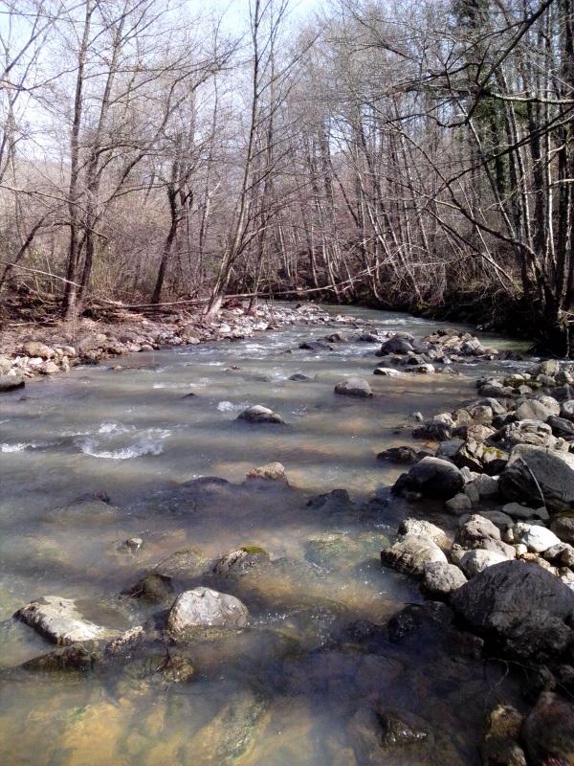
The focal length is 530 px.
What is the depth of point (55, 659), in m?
2.393
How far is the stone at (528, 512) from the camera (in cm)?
375.2
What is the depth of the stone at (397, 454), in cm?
501.2
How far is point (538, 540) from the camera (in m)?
3.273
